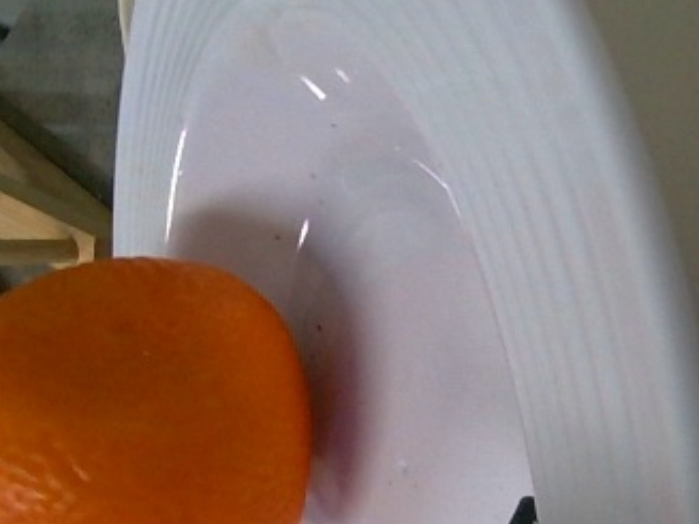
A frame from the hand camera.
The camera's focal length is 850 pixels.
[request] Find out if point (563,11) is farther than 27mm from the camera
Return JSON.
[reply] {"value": true}
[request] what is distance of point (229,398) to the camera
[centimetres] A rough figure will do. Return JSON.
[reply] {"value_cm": 16}
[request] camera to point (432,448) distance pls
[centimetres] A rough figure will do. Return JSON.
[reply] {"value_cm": 15}
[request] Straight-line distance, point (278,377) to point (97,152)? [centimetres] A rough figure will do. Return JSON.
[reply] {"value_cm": 23}
